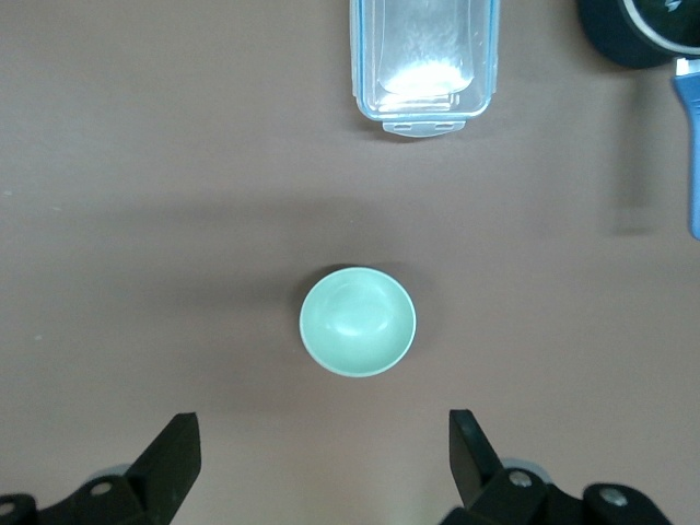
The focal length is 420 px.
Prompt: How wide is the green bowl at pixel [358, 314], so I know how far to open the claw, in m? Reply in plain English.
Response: The real-world width of the green bowl at pixel [358, 314] is close to 0.137 meters.

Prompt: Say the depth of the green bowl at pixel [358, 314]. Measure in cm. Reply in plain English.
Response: Seen from the camera, the green bowl at pixel [358, 314] lies at a depth of 52.5 centimeters.

